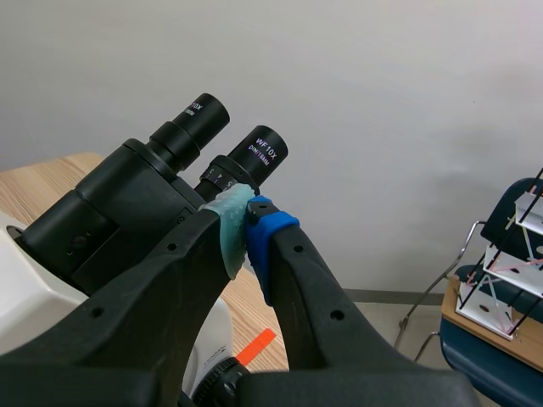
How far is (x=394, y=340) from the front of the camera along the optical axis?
1.42 metres

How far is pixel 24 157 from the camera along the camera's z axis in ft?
3.74

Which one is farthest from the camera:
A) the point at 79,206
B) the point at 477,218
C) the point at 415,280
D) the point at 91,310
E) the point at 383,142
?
the point at 415,280

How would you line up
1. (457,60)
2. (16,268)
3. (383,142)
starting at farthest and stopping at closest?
(383,142) → (457,60) → (16,268)

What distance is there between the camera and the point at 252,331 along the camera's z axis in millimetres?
496

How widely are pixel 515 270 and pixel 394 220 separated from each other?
1.439 feet

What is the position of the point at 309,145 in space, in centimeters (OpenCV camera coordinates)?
(10.6, -18.6, 109.7)

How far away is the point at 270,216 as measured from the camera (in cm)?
10.4

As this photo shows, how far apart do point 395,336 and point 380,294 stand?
7.26 inches

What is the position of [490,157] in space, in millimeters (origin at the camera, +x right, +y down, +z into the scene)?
(719, -150, 1103)

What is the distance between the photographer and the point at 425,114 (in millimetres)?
1025

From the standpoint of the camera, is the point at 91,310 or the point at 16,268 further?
the point at 16,268

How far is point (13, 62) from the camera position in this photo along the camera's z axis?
96.2 centimetres

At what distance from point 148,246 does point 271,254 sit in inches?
3.46

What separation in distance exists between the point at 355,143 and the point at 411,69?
27.2 cm

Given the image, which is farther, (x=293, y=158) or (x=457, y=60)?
(x=293, y=158)

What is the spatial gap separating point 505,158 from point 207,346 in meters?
1.20

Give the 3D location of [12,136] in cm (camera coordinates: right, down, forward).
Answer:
(-88.6, -21.7, 109.6)

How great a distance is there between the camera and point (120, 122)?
106.6cm

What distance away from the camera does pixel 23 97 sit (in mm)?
1020

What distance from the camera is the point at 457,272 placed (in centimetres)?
112.0

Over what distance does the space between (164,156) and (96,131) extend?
3.436 ft

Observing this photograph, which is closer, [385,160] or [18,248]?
[18,248]
